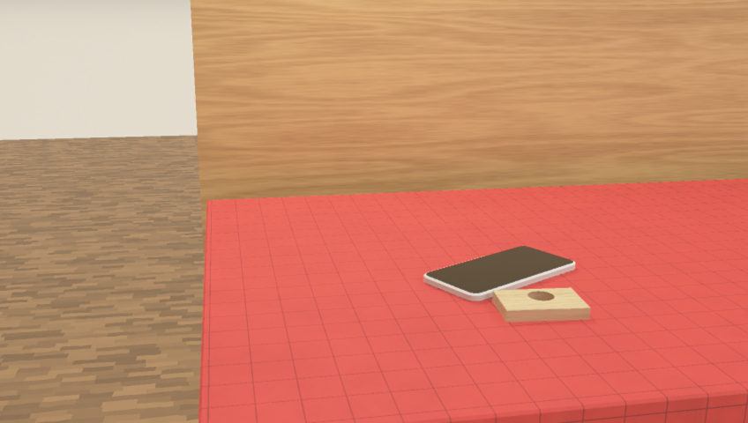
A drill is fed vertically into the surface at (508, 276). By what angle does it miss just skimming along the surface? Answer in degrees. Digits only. 90
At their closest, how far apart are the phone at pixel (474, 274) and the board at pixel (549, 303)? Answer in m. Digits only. 0.005
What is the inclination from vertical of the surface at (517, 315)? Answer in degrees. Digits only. 0
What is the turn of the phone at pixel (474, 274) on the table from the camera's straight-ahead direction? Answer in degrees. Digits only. 51
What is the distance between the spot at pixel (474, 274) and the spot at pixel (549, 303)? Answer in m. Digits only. 0.096
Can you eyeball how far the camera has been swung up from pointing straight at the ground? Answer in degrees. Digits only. 75
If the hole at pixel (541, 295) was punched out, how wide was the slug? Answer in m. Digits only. 0.023
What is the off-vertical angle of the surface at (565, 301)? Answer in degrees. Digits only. 90
